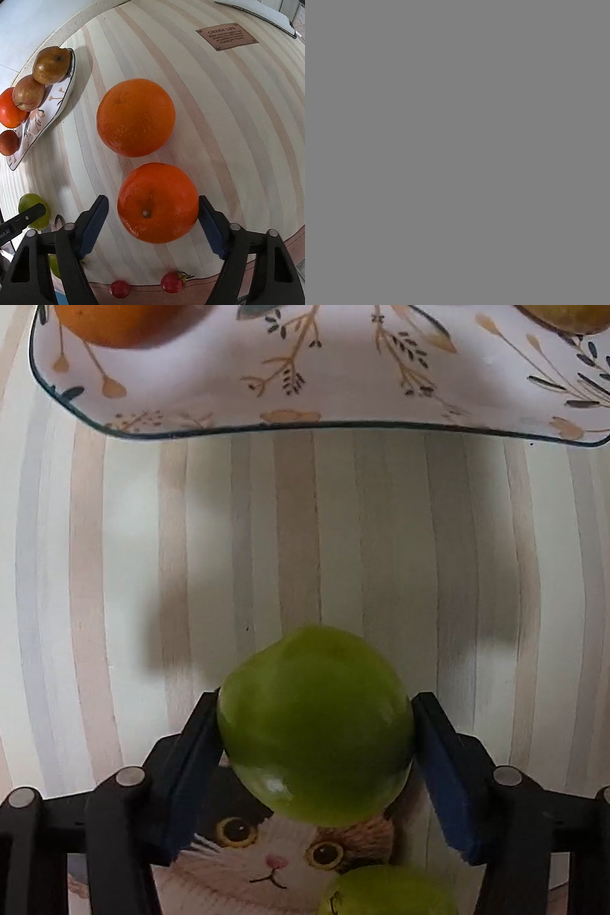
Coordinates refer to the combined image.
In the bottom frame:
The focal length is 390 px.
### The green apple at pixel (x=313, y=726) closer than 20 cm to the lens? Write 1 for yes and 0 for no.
1

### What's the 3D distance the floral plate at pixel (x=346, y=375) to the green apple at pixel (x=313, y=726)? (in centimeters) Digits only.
12.3

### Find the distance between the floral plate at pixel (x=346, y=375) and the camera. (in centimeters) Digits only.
12.8

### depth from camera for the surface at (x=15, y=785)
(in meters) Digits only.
0.134

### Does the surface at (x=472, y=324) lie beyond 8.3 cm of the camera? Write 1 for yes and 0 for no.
1

